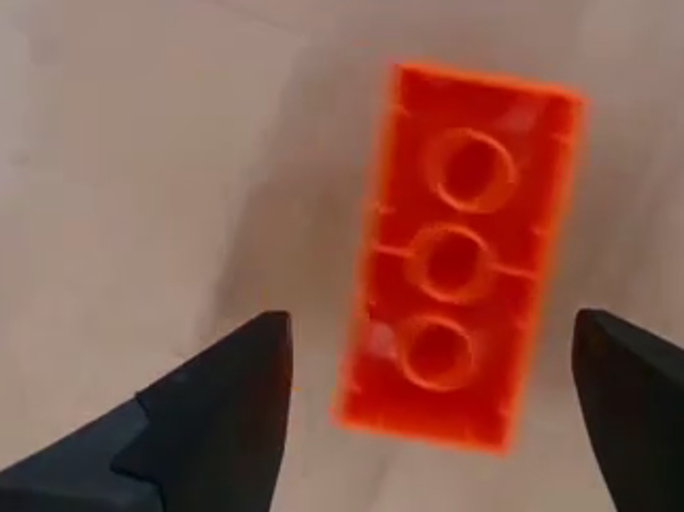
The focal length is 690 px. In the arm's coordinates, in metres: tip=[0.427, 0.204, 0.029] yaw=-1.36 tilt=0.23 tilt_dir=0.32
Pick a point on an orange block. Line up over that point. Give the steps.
Orange block: at (459, 253)
Where the gripper would land: (438, 349)
Gap right in the image ≈ 0.002 m
Gap up in the image ≈ 0.016 m
Image right, in the arm's axes = (cos(yaw), sin(yaw)) = (cos(-1.36), sin(-1.36)) = (0.209, -0.978)
Image up, in the arm's axes = (-sin(yaw), cos(yaw)) = (0.978, 0.209)
Move = gap right · image right + gap up · image up = 0.002 · (0.209, -0.978) + 0.016 · (0.978, 0.209) = (0.016, 0.001) m
New position = tip + move = (0.427, 0.204) + (0.016, 0.001) = (0.443, 0.205) m
Length of the move = √(0.016² + 0.001²) = 0.016 m
Lined up before moving (within 0.02 m)? 0.016 < 0.02, so yes
